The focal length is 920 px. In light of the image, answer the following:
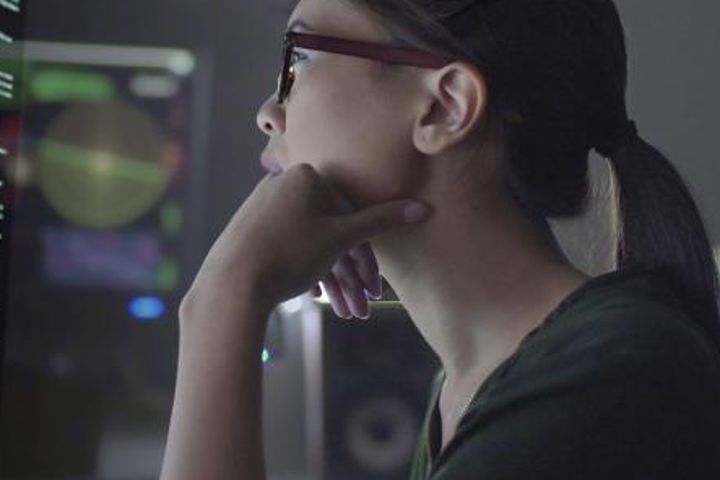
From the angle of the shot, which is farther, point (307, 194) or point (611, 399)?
point (307, 194)

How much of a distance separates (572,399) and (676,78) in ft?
5.72

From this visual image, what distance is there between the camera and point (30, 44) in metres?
1.26

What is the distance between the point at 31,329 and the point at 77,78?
379mm

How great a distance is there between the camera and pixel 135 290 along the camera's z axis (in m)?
1.47

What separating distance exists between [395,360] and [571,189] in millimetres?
1057

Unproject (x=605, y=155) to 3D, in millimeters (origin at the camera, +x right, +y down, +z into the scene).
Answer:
(231, -79, 890)

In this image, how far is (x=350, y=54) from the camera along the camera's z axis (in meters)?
0.83

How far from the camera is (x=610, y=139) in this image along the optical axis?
2.83 feet

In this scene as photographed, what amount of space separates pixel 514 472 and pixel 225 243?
0.29 meters

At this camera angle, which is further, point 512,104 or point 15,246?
point 15,246

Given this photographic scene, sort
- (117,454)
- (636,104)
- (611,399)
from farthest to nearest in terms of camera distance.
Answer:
(636,104) > (117,454) > (611,399)

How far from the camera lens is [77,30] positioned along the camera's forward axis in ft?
4.50

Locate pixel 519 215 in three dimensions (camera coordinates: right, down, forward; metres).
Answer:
(0.14, -0.02, 0.84)

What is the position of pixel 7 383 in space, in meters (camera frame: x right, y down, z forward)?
(-0.50, 0.20, 1.26)

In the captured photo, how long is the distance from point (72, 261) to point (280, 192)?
0.72 meters

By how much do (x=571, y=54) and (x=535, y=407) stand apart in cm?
34

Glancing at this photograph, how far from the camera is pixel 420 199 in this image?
826 mm

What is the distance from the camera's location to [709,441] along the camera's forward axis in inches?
24.7

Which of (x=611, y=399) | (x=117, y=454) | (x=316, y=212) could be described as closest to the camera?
(x=611, y=399)

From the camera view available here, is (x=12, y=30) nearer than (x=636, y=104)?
Yes

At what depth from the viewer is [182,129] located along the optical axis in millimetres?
1530
